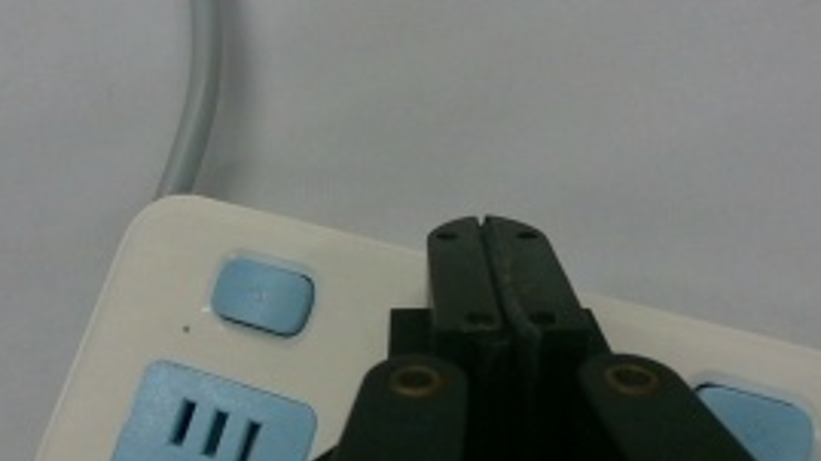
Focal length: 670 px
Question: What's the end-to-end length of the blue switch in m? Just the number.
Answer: 0.018

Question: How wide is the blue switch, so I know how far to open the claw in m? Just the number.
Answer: 0.012

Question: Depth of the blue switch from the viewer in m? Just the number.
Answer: 0.118

